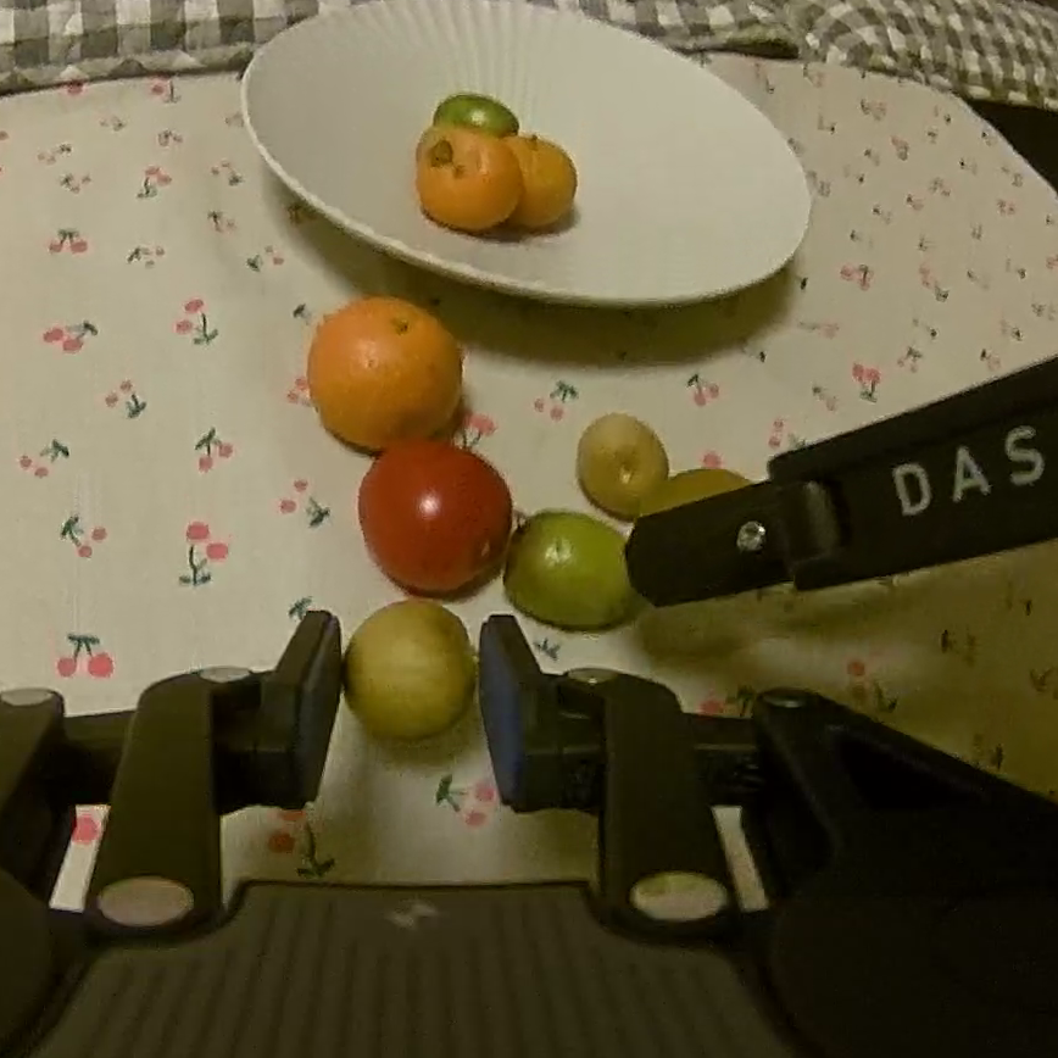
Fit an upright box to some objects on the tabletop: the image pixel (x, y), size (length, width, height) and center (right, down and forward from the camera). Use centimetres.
- red tomato: [435, 517]; [3.5, 3.0, 2.7]; [-2.3, 0.0, 22.4] cm

